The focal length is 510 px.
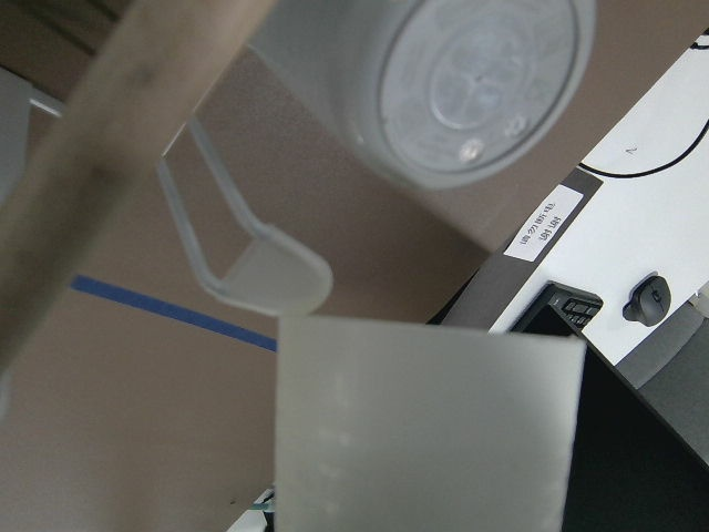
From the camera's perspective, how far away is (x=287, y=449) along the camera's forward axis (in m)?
0.12

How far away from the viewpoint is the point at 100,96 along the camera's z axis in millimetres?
68

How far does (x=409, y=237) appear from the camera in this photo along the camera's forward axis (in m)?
0.36

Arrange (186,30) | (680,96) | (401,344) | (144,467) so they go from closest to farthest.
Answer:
(186,30), (401,344), (144,467), (680,96)

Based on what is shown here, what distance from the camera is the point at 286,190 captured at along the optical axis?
0.959 feet

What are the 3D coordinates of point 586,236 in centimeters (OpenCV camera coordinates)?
(29.4, -3.5, 65.2)

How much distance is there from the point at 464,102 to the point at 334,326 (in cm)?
5.3

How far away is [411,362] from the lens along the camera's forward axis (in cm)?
10.3

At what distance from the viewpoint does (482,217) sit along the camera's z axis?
0.38 meters

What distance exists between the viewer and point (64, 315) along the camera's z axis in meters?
0.28

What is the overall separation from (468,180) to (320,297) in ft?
0.25

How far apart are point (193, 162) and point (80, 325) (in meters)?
0.12

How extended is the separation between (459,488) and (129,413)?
1.003 feet

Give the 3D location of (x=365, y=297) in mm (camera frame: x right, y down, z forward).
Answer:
(7, 25, 378)

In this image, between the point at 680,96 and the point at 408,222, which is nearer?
the point at 408,222

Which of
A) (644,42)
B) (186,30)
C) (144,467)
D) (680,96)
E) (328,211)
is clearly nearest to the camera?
(186,30)

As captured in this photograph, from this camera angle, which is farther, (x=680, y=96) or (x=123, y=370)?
(x=680, y=96)

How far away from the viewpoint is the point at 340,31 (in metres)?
0.10

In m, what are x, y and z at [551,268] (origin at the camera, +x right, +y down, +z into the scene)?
(0.252, 0.006, 0.662)

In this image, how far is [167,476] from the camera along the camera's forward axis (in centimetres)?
40.8

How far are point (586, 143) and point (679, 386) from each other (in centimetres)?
135.5

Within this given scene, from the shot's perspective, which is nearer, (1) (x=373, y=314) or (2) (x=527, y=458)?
(2) (x=527, y=458)

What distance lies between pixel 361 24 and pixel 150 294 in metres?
0.24
